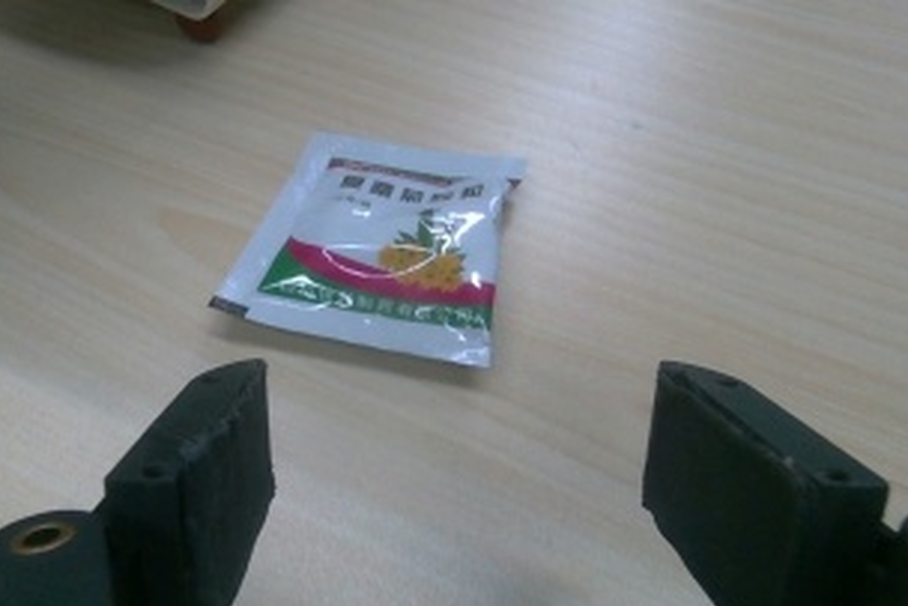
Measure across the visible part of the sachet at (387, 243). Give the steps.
True size ≈ 6.6 cm
Edge pixels: (264, 221), (497, 263)
Apparent size = √((497 - 264)² + (263 - 221)²) = 237 px
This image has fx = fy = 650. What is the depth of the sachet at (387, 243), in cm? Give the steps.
Distance from the camera = focal length × true size / apparent size = 650 × 6.6 / 237 = 18.1 cm
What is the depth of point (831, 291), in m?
0.188
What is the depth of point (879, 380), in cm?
17.0
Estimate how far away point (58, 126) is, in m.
0.208
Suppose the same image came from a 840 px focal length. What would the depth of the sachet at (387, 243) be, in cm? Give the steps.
Distance from the camera = focal length × true size / apparent size = 840 × 6.6 / 237 = 23.4 cm
